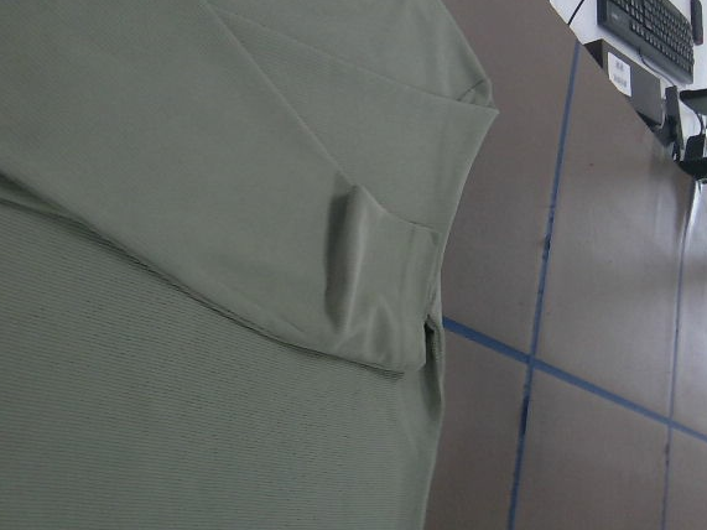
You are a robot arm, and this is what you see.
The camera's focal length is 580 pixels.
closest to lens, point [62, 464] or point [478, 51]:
Point [62, 464]
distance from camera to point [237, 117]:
358mm
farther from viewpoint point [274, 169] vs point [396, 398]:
Point [396, 398]
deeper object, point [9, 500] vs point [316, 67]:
Point [316, 67]
